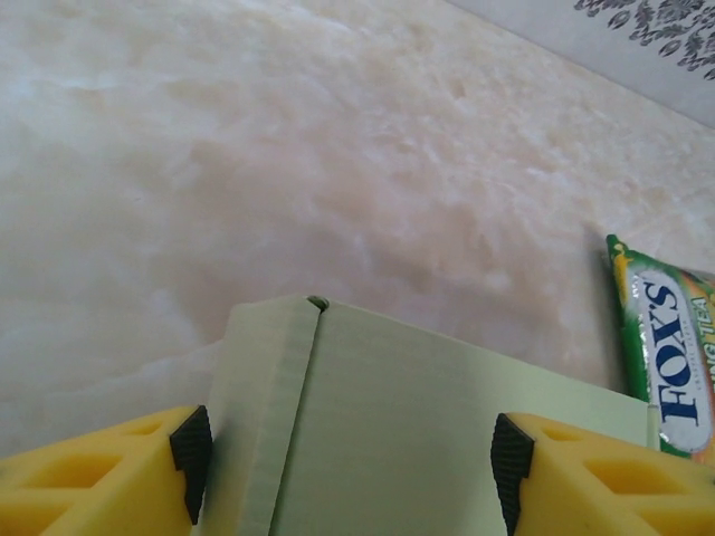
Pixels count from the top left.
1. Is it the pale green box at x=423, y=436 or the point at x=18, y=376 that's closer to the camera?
The pale green box at x=423, y=436
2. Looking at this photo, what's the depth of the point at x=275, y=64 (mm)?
221 mm
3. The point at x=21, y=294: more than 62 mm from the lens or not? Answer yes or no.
Yes
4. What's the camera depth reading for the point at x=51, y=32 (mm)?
177 mm
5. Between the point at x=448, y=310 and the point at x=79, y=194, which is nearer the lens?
The point at x=79, y=194
